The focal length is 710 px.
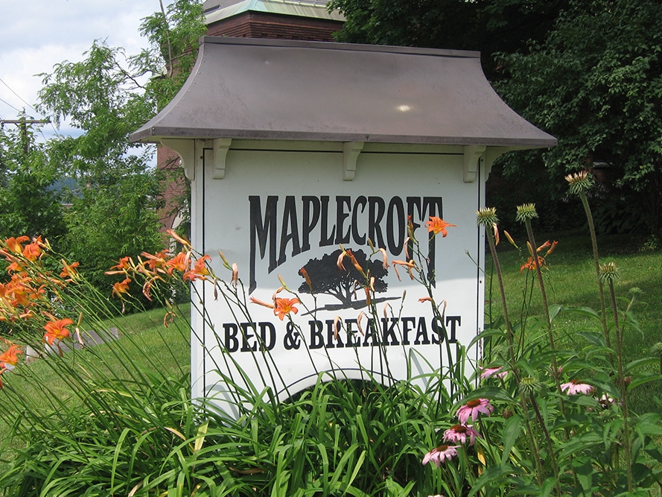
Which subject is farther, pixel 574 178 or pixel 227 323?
pixel 227 323

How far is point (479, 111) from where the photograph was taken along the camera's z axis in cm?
406

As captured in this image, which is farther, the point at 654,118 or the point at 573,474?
the point at 654,118

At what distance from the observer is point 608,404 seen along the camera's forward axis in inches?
122

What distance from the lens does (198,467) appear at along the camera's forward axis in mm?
3099

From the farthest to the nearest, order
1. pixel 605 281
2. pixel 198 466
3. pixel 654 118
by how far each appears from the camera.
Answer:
pixel 654 118 > pixel 198 466 > pixel 605 281

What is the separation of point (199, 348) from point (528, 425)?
1.84 m

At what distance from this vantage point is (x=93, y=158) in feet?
42.1

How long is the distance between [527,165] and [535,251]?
533 inches

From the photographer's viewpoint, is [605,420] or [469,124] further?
[469,124]

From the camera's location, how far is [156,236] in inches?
535

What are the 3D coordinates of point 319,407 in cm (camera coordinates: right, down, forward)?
(-5, 71, 316)

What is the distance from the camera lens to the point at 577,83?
1263cm

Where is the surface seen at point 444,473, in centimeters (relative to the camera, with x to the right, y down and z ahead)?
(50, 100, 314)

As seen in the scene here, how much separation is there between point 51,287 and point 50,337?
0.48 m

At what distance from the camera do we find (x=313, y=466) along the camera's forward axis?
10.1ft

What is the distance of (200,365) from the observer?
3.70 m

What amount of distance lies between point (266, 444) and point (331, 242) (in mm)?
1153

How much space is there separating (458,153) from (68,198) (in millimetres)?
14342

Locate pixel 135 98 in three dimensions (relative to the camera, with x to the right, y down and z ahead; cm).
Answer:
(-338, -260, 1218)

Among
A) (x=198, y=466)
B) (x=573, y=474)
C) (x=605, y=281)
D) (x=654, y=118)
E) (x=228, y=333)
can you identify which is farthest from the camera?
(x=654, y=118)

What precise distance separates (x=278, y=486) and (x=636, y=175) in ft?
36.4

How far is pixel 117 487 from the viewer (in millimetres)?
2967
